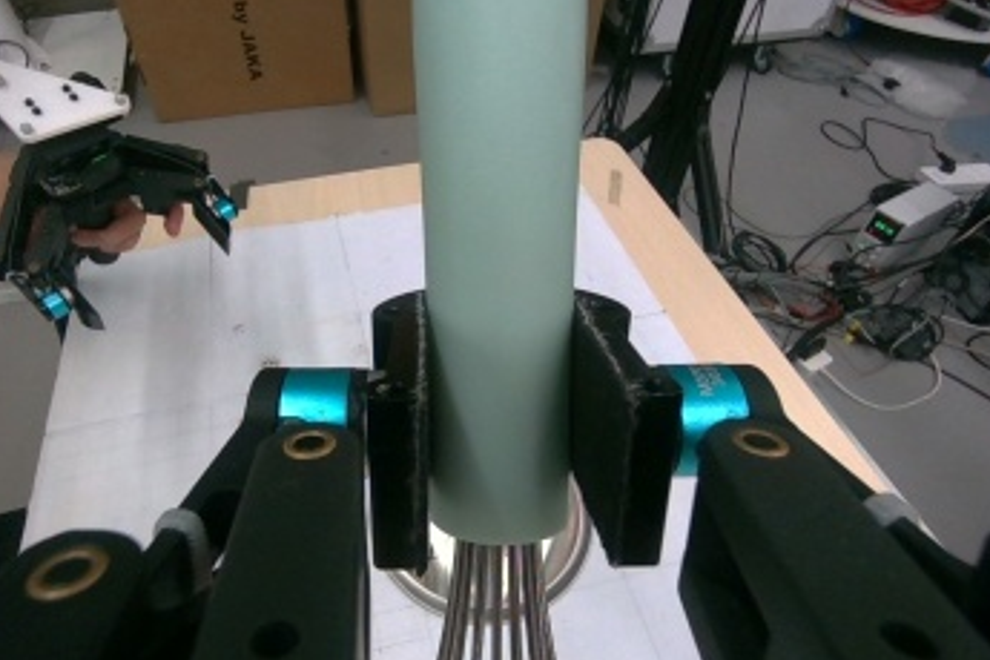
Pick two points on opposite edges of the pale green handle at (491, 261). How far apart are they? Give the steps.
Real span ≈ 2.1 cm
Opposite edges: (429, 261), (572, 261)
Span in the image = 572 - 429 = 143 px
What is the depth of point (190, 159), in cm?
41.1
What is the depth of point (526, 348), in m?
0.091
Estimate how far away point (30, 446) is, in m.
1.172
